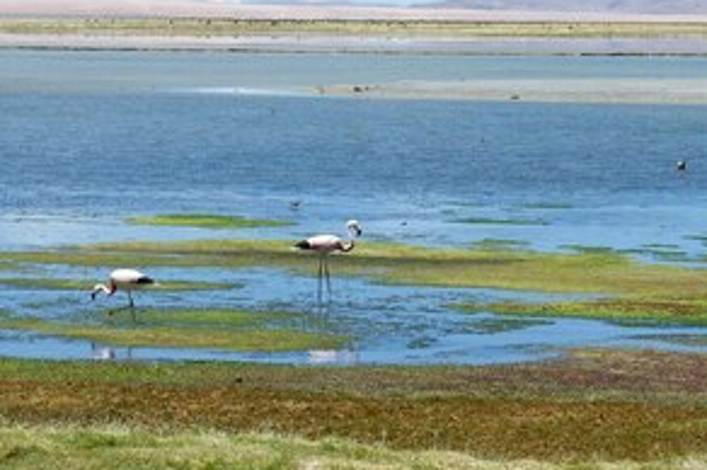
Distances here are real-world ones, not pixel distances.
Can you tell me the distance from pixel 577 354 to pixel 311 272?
1435 centimetres

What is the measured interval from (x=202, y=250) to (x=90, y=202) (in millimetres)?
17966

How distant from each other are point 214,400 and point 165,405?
97 centimetres

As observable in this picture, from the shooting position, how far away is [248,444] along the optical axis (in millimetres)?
27633

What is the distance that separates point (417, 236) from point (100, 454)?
3761 cm

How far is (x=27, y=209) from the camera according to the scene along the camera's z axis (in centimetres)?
7212

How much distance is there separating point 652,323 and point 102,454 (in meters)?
21.5

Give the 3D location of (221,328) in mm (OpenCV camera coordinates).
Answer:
(-3016, 2131, 43807)

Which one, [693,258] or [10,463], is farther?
[693,258]

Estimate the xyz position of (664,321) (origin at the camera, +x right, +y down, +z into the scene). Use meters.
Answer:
(7.33, 2.03, 45.27)

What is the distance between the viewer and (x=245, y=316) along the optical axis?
4544 cm

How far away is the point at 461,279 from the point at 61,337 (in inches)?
527

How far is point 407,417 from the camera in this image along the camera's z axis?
3275 centimetres

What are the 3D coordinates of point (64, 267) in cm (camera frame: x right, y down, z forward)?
(-819, 93, 5422)

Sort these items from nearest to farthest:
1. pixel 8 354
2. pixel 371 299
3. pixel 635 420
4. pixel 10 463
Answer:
1. pixel 10 463
2. pixel 635 420
3. pixel 8 354
4. pixel 371 299

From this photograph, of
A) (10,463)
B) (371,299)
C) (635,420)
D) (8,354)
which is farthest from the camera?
(371,299)

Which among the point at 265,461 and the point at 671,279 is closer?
the point at 265,461

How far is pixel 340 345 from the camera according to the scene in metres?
41.9

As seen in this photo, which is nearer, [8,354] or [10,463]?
[10,463]

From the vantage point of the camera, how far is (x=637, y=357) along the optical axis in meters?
40.0

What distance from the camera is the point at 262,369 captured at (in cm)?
3848

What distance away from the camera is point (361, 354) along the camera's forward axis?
40.7 meters

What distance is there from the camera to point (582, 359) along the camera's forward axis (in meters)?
39.7
